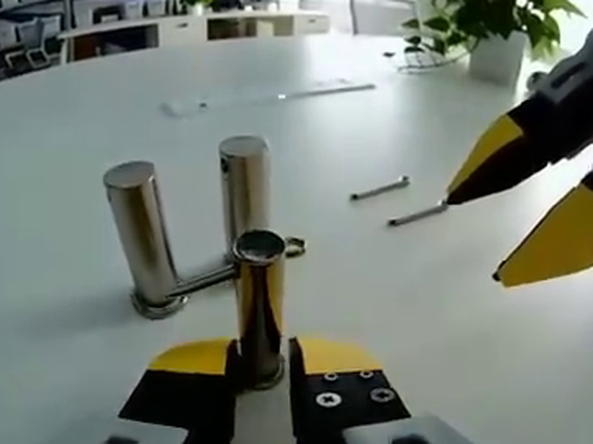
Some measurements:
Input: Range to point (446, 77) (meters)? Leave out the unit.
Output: 0.613
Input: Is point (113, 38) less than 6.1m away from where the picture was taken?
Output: Yep.
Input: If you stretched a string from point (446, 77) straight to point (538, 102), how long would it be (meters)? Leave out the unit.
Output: 0.570
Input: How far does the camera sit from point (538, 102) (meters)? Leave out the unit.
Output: 0.129
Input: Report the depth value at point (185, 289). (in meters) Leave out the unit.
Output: 0.149
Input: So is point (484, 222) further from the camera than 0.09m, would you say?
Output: Yep.
